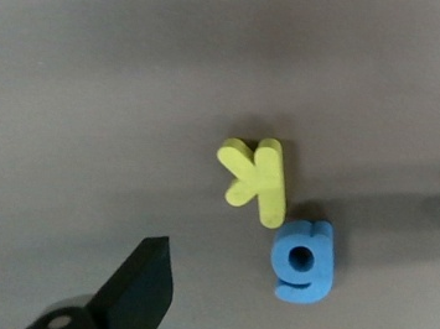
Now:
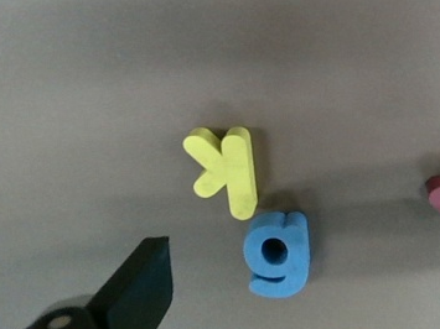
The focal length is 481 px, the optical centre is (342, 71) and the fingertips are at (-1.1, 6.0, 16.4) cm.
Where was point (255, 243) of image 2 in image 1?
[283, 250]
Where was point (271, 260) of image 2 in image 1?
[297, 268]
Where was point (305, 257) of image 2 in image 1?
[330, 265]
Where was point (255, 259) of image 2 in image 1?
[282, 265]
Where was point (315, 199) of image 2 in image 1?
[341, 209]
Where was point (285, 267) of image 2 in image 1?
[311, 274]
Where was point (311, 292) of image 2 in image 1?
[334, 298]
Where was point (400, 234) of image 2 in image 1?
[423, 244]
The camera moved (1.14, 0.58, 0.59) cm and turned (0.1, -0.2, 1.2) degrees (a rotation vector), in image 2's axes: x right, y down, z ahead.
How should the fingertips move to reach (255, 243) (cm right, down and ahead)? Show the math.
Match in image 1: (283, 250)
Lens distortion: small
With the camera's turn undone = (283, 250) rotated by (-0.1, 0.2, -1.2) degrees = (288, 252)
Disparity in x = 288 − 255 = 33 px
Pixels from centre = 288 − 342 = -54 px
Depth = (focal length × move right − pixels from centre × move ahead) ÷ disparity = (481 × 1.14 − (-54) × 0.59) ÷ 33 = (548.34 − (-31.86)) ÷ 33 = 580.2 ÷ 33 = 17.6 cm
Right of the camera = (x − centre x) × depth ÷ focal length = (255 − 342) × 17.6 ÷ 481 = -3.2 cm
Down from the camera = (y − centre y) × depth ÷ focal length = (243 − 71) × 17.6 ÷ 481 = 6.3 cm
From the fingertips = (right, down, depth) − fingertips = (-3.2, 6.3, 17.6) − (-1.1, 6.0, 16.4) = (-2.1, 0.3, 1.2) cm
Would the fingertips close on that exact spot? maybe
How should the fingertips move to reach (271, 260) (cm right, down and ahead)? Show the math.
Match in image 1: (297, 268)
Lens distortion: small
With the camera's turn undone = (297, 268) rotated by (-0.1, 0.2, -1.2) degrees = (303, 270)
Disparity in x = 303 − 271 = 32 px
Pixels from centre = 303 − 342 = -39 px
Depth = (focal length × move right − pixels from centre × move ahead) ÷ disparity = (481 × 1.14 − (-39) × 0.59) ÷ 32 = (548.34 − (-23.01)) ÷ 32 = 571.35 ÷ 32 = 17.9 cm
Right of the camera = (x − centre x) × depth ÷ focal length = (271 − 342) × 17.9 ÷ 481 = -2.6 cm
Down from the camera = (y − centre y) × depth ÷ focal length = (260 − 71) × 17.9 ÷ 481 = 7.0 cm
From the fingertips = (right, down, depth) − fingertips = (-2.6, 7.0, 17.9) − (-1.1, 6.0, 16.4) = (-1.5, 1.0, 1.5) cm
Would the fingertips close on that exact spot? maybe
